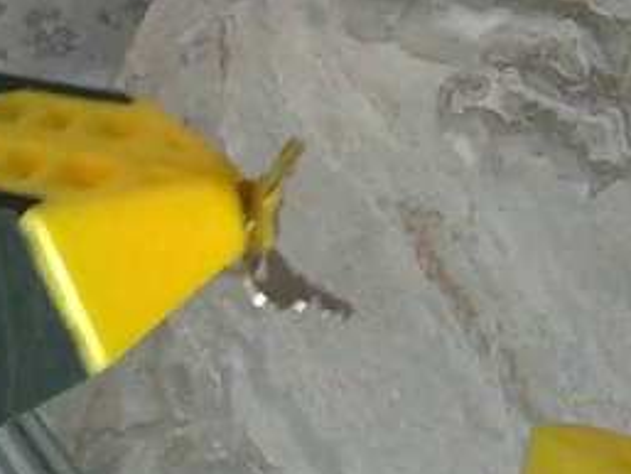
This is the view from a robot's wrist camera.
Prompt: Tell me if the surface at (224,227) is nearer to the camera than 8 cm.
a. No
b. Yes
Response: a

Prompt: Depth to the key seen at (290,288), please.
a. 25 cm
b. 95 cm
c. 49 cm
Response: c

Prompt: Which has the lower depth value, the surface at (227,87) or the surface at (234,404)?
a. the surface at (234,404)
b. the surface at (227,87)
Response: a

Prompt: The surface at (310,94) — depth?
a. 52 cm
b. 90 cm
Response: a

Prompt: What's the straight distance from the key seen at (290,288) over to the surface at (20,65)?
a. 10 cm
b. 18 cm
c. 34 cm
Response: c

